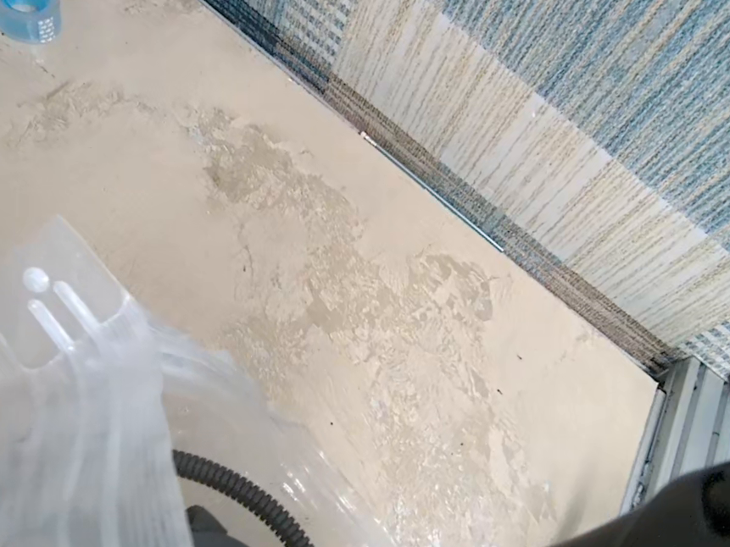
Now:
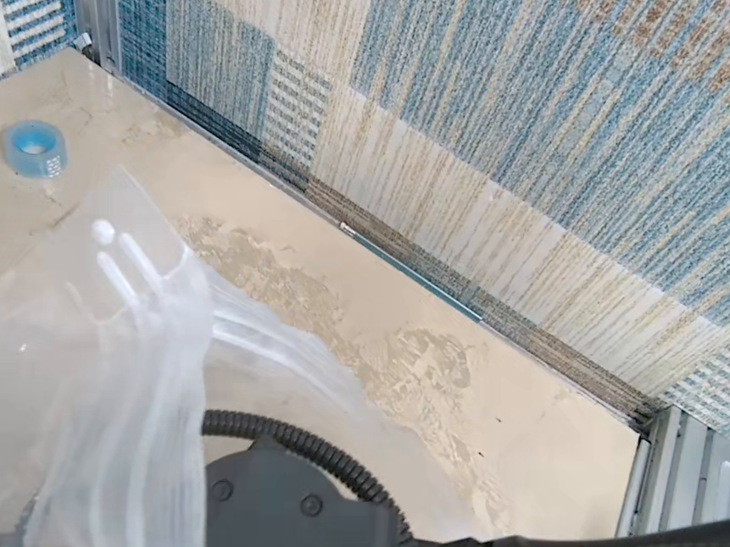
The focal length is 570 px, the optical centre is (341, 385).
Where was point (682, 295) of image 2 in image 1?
[726, 239]
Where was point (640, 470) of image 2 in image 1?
[654, 420]
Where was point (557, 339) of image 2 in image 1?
[581, 278]
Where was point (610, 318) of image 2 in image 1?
[642, 259]
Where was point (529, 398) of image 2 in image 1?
[551, 337]
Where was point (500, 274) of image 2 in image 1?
[530, 203]
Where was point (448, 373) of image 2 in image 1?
[470, 304]
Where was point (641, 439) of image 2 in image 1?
[658, 388]
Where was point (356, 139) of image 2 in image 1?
[389, 34]
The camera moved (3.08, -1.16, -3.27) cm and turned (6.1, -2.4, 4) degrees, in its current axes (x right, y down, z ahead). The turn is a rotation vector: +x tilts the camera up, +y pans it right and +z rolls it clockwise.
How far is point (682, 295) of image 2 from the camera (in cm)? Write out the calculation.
Same point in image 1: (726, 239)
Lens distortion: small, but non-square pixels can throw off triangulation
Depth ≈ 49.7 cm
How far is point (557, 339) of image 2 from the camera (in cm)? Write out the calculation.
Same point in image 1: (581, 278)
Lens distortion: small
Corrected for the turn = (581, 278) rotated by (-6.1, 2.4, -4) degrees = (600, 321)
Parallax in x = 600 − 557 = 43 px
Pixels from centre = 600 − 341 = 259 px
Depth = (focal length × move right − pixels from centre × move ahead) / parallax = (570 × 3.08 − 259 × (-3.27)) / 43 = (1755.6 − (-846.93)) / 43 = 2602.53 / 43 = 60.5 cm
